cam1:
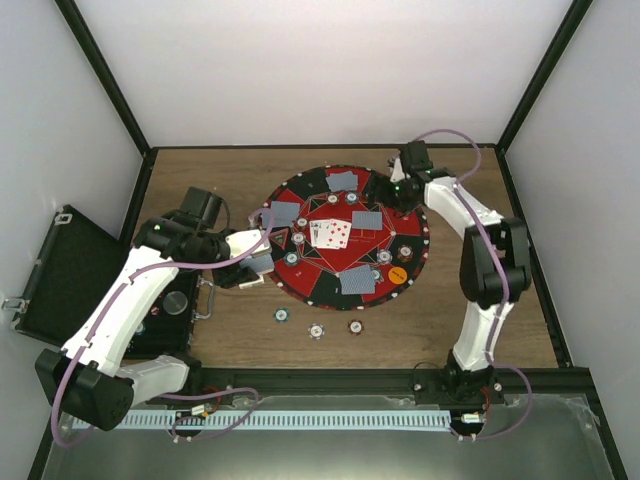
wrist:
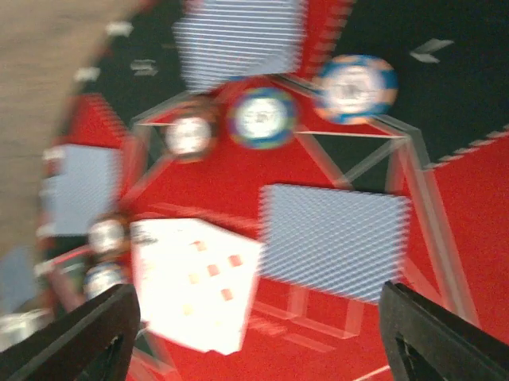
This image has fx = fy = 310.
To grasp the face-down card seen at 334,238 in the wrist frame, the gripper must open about 8.8 centimetres.
